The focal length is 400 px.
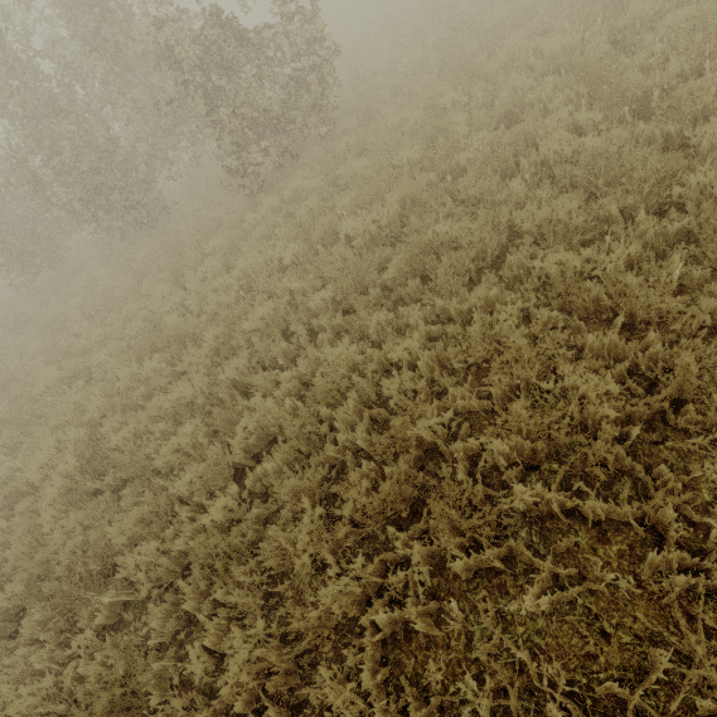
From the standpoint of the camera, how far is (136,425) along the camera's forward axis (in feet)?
20.8

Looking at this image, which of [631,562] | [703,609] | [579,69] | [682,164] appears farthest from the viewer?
[579,69]

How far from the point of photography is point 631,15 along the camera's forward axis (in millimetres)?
6879

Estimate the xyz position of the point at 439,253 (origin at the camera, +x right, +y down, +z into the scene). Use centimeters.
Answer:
(122, -158, 609)

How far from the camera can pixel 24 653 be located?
15.5ft

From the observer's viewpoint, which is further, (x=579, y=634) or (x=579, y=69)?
(x=579, y=69)

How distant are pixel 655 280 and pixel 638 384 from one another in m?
1.26

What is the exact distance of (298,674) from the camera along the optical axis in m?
3.54

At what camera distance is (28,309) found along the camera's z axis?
501 inches

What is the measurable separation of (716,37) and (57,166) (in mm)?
14108

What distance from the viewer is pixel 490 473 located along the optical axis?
3845 mm

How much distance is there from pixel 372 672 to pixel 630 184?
18.7ft

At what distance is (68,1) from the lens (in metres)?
9.57

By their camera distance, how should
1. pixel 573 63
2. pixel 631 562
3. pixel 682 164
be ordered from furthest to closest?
pixel 573 63 → pixel 682 164 → pixel 631 562

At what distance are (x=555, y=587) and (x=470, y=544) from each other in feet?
2.30

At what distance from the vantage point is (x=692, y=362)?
3.18 metres

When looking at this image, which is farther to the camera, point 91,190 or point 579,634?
point 91,190

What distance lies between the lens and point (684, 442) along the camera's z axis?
3291 mm

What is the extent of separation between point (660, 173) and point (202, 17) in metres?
9.34

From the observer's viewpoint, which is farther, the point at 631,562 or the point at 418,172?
the point at 418,172

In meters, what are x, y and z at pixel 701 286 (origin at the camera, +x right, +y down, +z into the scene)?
(3.37, -0.71, 3.96)

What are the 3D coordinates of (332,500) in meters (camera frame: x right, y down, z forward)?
(-0.29, 1.57, 4.44)

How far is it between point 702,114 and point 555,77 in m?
2.64
